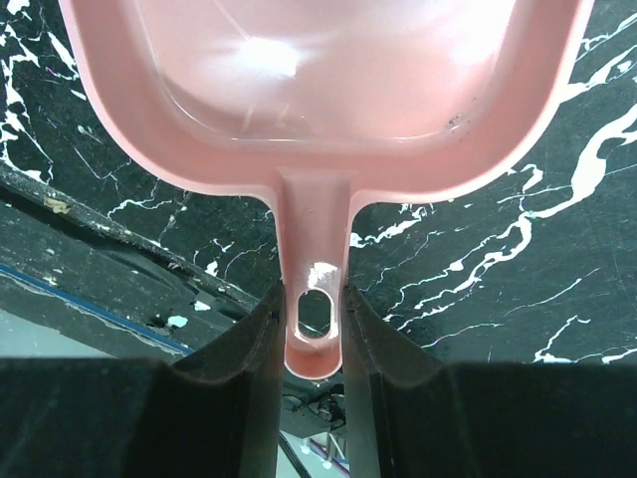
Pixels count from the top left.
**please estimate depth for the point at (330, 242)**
14.3 centimeters

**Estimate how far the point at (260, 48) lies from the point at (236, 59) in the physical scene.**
0.9 centimeters

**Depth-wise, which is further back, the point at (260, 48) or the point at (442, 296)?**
the point at (442, 296)

